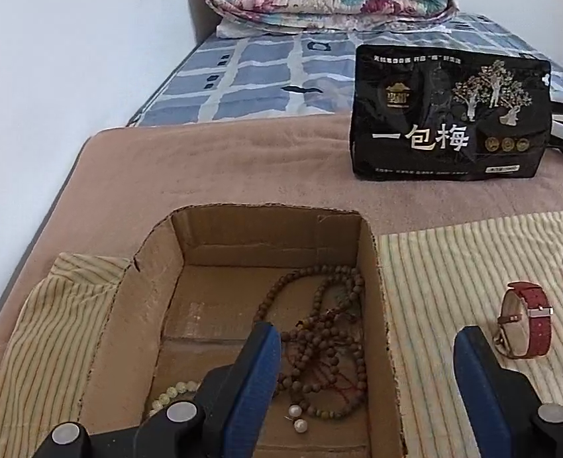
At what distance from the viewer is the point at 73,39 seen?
49.7 centimetres

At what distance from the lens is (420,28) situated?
1.045 meters

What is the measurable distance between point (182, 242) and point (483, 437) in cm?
30.2

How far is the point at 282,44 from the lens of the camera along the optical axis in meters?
0.968

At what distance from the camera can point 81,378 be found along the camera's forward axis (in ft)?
0.914

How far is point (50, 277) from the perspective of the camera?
1.200 ft

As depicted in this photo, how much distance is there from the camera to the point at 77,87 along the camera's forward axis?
1.732ft

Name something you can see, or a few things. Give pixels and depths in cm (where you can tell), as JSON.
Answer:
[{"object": "black snack bag", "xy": [448, 120], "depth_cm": 41.1}, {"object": "cream bracelet", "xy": [170, 396]}, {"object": "red-strap watch", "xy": [526, 329], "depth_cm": 23.2}, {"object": "shallow cardboard box", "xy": [378, 341], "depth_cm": 24.0}]

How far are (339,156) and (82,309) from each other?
1.119ft

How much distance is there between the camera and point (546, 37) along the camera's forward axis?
137.8cm

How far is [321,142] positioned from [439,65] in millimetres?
188

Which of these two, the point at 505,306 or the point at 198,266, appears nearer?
the point at 505,306

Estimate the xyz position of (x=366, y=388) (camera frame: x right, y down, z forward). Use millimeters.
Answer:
(54, 106, 254)

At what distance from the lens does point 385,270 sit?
345 millimetres

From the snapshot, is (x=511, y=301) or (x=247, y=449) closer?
(x=247, y=449)

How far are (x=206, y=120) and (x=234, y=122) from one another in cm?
8.7

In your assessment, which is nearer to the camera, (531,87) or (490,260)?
(490,260)

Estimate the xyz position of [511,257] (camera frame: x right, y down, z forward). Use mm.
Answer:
(212, 27, 335)
